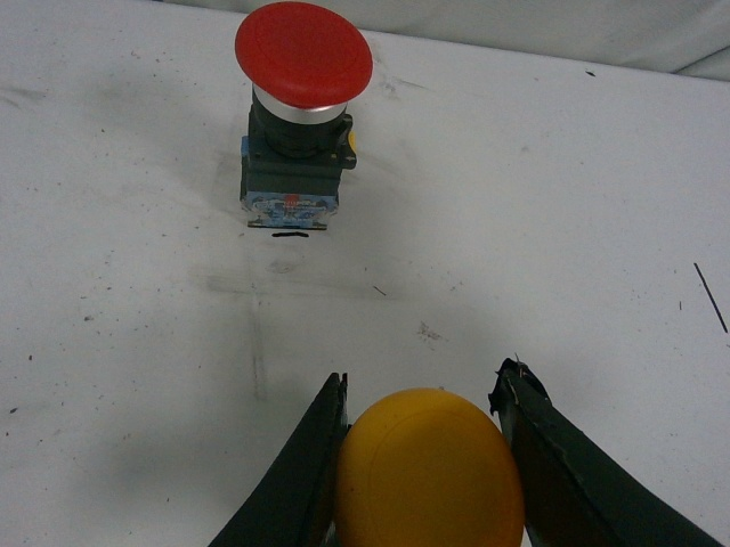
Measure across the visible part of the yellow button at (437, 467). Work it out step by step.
Actual size ~ 3.2 cm
Edges: (338, 467), (516, 467)
Size in pixels = 516 - 338 = 178 px
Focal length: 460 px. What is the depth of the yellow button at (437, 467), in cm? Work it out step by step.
Depth = focal length * actual size / size in pixels = 460 * 3.2 / 178 = 8.3 cm
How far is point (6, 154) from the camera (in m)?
0.17
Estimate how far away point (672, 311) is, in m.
0.21
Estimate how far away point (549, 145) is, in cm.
24.3
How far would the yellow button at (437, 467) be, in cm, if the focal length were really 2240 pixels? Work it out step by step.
Depth = focal length * actual size / size in pixels = 2240 * 3.2 / 178 = 40.3 cm
